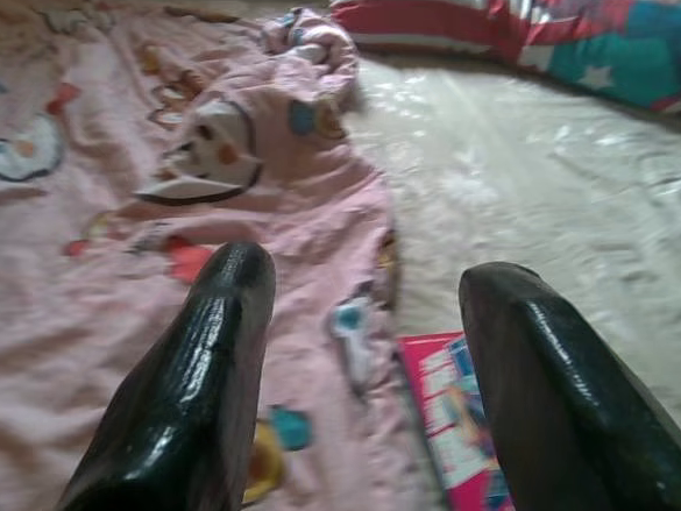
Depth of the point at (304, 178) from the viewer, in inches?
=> Depth: 26.6 inches.
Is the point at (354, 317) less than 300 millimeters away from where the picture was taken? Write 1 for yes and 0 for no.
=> 0
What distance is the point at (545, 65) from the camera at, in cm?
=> Approximately 107.3 centimeters.
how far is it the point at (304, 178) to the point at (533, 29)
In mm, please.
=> Looks like 734 millimeters.
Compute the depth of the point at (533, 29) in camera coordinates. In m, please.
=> The depth is 1.046 meters.
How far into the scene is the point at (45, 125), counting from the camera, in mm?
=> The camera is 702 millimeters from the point at (45, 125).
